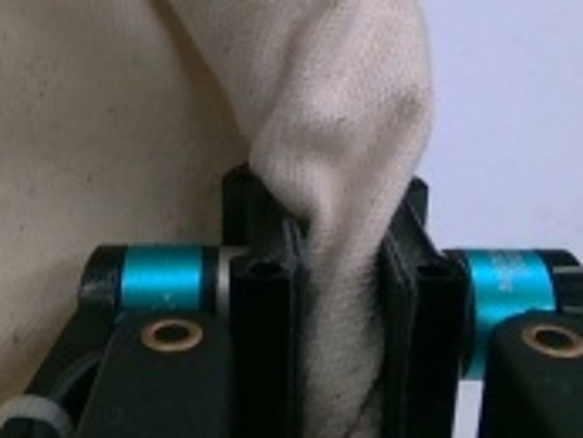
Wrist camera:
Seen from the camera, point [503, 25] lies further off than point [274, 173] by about 0.24 m.
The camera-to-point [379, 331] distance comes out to 0.09 m.
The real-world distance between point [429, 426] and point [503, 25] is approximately 0.28 m.
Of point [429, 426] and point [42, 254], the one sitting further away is point [42, 254].
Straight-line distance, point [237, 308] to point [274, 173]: 0.02 m.
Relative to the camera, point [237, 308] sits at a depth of 0.08 m.
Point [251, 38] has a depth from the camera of 0.10 m.
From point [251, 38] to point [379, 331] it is 0.04 m.
